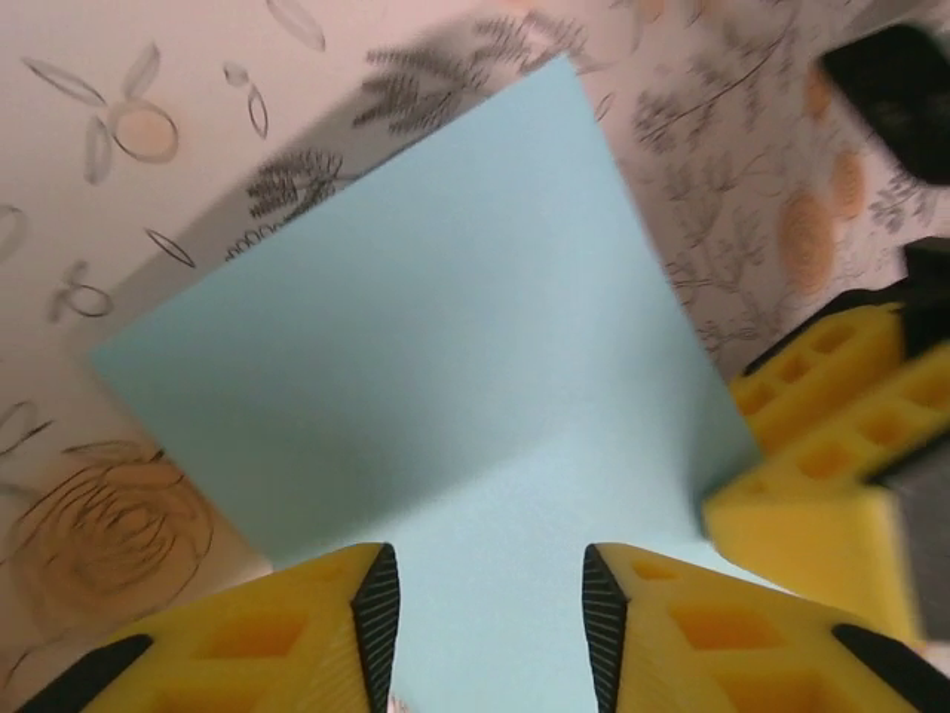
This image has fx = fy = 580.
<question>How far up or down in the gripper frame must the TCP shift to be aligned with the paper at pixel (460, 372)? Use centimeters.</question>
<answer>Up 2.0 cm</answer>
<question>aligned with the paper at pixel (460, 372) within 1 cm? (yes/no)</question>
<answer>No</answer>
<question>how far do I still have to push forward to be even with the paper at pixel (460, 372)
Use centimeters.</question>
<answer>~3.0 cm</answer>
